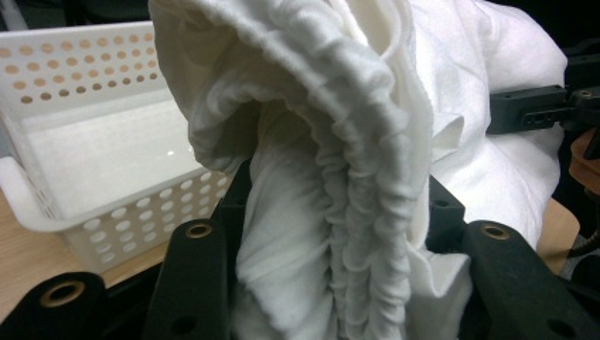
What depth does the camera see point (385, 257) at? Approximately 0.061 meters.
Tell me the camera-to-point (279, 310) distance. Roughly 0.063 meters.
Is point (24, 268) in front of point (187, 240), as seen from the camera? no
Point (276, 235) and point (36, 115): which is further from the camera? Point (36, 115) is more distant.
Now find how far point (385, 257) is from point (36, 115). About 0.373 meters apart.
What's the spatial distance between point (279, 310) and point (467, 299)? Approximately 0.038 meters.
